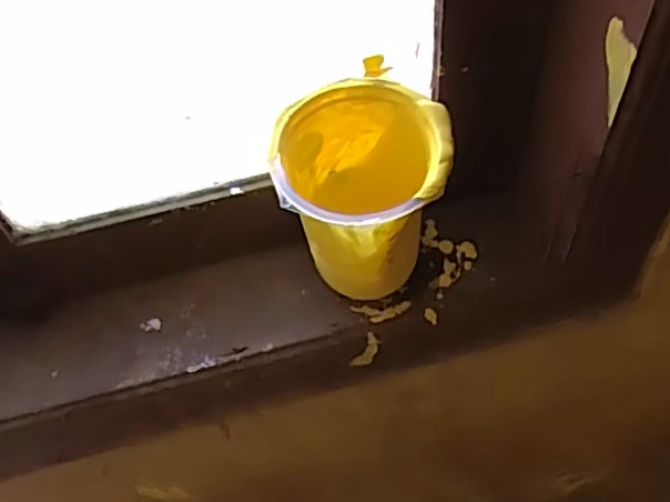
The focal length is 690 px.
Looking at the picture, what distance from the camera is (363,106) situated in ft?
1.27

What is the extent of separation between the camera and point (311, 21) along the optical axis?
0.47 meters

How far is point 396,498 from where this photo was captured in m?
0.77

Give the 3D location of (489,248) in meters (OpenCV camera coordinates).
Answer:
(0.104, -0.002, 0.460)

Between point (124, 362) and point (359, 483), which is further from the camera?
point (359, 483)

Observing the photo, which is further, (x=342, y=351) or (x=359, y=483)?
(x=359, y=483)

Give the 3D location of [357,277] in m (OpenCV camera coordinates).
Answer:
(0.013, 0.015, 0.394)

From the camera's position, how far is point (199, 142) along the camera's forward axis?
463 millimetres

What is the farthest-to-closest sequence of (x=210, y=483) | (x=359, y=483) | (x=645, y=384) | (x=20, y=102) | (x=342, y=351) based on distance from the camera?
(x=645, y=384)
(x=359, y=483)
(x=210, y=483)
(x=342, y=351)
(x=20, y=102)

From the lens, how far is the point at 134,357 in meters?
0.44

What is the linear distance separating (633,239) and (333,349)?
0.642ft

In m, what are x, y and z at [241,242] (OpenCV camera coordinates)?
(-0.068, -0.006, 0.496)

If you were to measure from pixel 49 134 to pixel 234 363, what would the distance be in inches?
6.88

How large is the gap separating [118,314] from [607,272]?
1.068ft

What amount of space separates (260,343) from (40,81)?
199mm

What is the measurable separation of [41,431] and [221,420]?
0.380 feet

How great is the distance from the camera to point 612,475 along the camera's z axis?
1083mm

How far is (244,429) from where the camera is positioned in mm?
498

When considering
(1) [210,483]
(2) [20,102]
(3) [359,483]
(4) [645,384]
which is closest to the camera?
(2) [20,102]

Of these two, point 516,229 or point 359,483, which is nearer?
point 516,229

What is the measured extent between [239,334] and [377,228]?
13.7 centimetres

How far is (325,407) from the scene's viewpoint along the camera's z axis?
496mm

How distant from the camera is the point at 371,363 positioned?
0.45 meters
